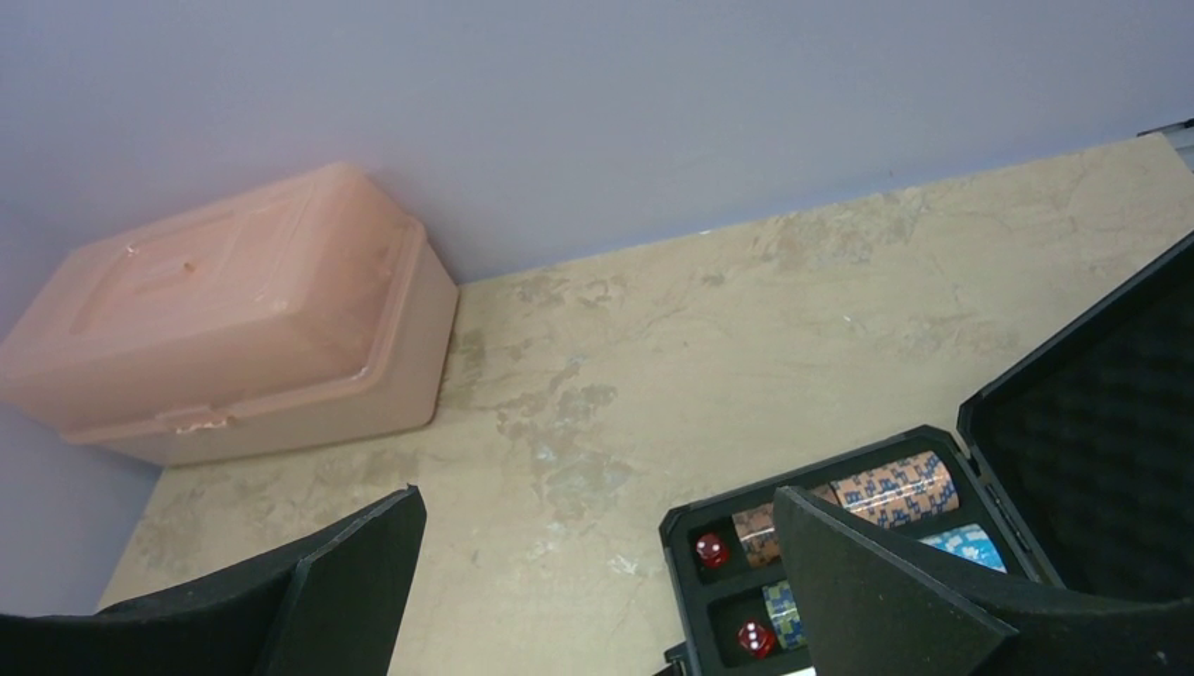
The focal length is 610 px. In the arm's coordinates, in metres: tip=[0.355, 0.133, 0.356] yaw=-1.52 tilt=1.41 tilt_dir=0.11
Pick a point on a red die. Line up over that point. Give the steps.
Red die: pixel (710, 548)
Spot straight below the gripper: below the picture
Error right in the picture ≈ -0.032 m
Error up in the picture ≈ 0.088 m
Picture right, in the arm's axes = (cos(yaw), sin(yaw)) = (cos(-1.52), sin(-1.52)) = (0.051, -0.999)
Picture up, in the arm's axes = (-sin(yaw), cos(yaw)) = (0.999, 0.051)
Move = error right × picture right + error up × picture up = -0.032 × (0.051, -0.999) + 0.088 × (0.999, 0.051) = (0.086, 0.036) m
Goal = tip + move = (0.355, 0.133) + (0.086, 0.036) = (0.441, 0.169) m
Distance to move = √(0.086² + 0.036²) = 0.093 m
Lined up before moving (within 0.02 m)? 0.093 ≥ 0.02, so no
